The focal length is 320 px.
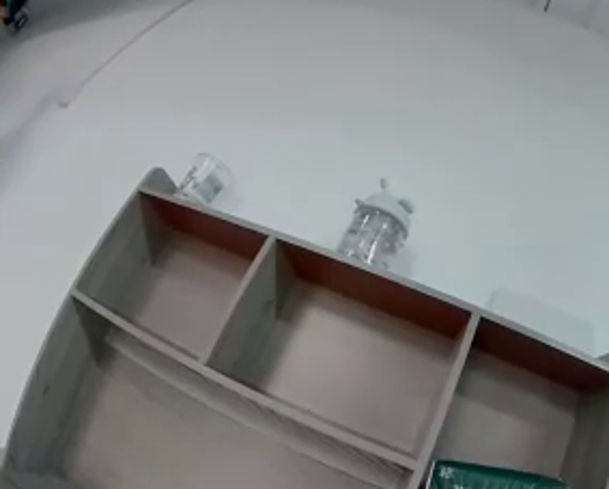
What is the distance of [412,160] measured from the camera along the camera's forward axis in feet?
2.262

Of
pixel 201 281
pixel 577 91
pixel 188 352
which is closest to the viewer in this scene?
pixel 188 352

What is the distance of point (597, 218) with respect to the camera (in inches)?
21.06

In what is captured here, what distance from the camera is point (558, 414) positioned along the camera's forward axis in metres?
0.354

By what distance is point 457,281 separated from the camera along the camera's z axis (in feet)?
1.715

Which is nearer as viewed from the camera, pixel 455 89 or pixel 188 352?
pixel 188 352

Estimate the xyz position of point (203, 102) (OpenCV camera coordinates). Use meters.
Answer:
(-0.289, -0.399, 0.957)

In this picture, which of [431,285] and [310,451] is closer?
[310,451]

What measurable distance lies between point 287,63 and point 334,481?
1.063 meters

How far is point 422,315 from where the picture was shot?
1.488 ft

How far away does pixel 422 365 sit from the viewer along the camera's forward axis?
0.457m

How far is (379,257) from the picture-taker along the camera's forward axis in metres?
0.487

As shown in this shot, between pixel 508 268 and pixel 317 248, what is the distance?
350 millimetres

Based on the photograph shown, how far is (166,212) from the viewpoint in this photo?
0.643 m

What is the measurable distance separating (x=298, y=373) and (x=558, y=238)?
566 millimetres

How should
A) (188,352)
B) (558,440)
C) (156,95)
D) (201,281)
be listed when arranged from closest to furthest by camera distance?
1. (558,440)
2. (188,352)
3. (201,281)
4. (156,95)

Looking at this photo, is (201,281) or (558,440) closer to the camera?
(558,440)

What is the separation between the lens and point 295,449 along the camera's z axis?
1.393 ft

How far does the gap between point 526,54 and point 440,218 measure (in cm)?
80.4

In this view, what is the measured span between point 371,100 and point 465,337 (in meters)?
0.671

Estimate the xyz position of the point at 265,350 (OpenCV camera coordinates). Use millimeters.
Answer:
(-70, 171, 536)

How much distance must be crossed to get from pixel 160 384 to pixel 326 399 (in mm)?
300

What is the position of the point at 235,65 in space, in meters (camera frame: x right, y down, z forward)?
(-0.228, -0.551, 1.040)
